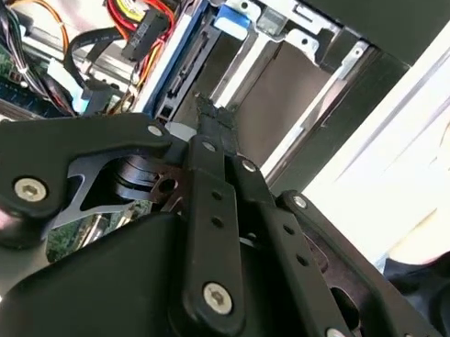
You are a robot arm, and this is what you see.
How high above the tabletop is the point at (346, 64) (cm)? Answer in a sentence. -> It's 16.8 cm up.
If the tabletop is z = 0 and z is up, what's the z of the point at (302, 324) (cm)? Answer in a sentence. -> It's 30.0 cm up.
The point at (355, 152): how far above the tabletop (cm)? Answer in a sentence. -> Its height is 0.0 cm.
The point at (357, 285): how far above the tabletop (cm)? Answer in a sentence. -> Its height is 27.7 cm.
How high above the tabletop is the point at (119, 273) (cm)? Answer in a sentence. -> Its height is 29.5 cm.
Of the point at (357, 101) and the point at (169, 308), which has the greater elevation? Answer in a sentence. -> It's the point at (169, 308).
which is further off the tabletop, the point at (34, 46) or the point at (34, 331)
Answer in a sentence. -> It's the point at (34, 331).
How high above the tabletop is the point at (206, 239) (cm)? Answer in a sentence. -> It's 28.6 cm up.
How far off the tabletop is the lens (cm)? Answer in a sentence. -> The camera is at 34.2 cm.
